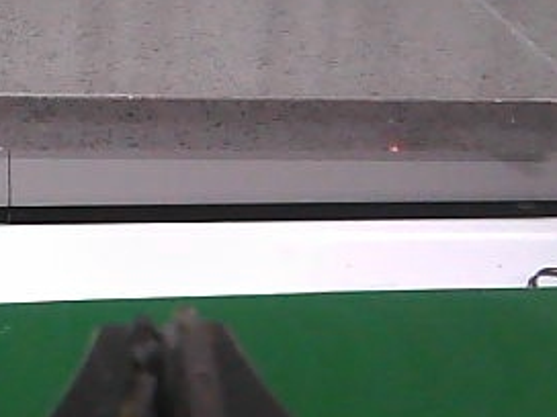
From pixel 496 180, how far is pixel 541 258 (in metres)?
0.065

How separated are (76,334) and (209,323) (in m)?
0.351

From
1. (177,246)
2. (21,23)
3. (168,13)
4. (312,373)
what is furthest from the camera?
(168,13)

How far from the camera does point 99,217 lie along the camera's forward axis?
66.5 cm

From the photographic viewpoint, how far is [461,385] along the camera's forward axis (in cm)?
45.7

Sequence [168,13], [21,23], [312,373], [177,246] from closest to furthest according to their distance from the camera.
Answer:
[312,373] → [177,246] → [21,23] → [168,13]

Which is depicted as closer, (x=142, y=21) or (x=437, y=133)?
(x=437, y=133)

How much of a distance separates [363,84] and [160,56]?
0.444 ft

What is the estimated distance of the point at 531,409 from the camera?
0.449 meters

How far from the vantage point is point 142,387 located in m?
0.102

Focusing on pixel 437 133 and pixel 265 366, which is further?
pixel 437 133

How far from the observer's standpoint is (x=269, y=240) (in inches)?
26.25

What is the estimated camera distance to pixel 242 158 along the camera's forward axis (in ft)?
2.146

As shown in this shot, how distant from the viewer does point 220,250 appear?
25.50 inches

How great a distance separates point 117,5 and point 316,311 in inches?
13.89

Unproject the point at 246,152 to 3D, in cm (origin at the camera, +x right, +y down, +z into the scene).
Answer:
(-2.0, -3.6, 64.7)

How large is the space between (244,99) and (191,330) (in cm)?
51.8

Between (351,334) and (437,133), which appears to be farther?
(437,133)

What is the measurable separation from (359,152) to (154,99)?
14.2 cm

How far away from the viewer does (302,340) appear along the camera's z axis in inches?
18.46

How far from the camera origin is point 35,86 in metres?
0.604

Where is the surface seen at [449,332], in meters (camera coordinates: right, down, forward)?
(0.079, 0.058, 0.489)

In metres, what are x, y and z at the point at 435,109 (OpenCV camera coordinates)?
(0.099, -0.064, 0.657)
